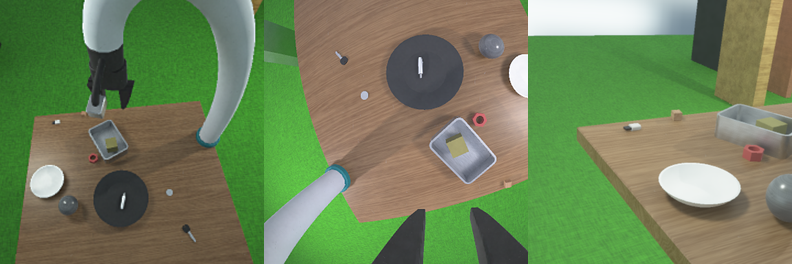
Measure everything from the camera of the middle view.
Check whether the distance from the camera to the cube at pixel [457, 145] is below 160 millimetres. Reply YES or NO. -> NO
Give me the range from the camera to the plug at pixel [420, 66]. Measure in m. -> 0.38 metres
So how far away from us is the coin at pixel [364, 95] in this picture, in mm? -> 445 millimetres
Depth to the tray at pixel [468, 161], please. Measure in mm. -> 407 millimetres
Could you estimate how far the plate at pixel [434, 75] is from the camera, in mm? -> 389 millimetres
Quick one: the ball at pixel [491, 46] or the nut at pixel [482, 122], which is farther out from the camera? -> The nut
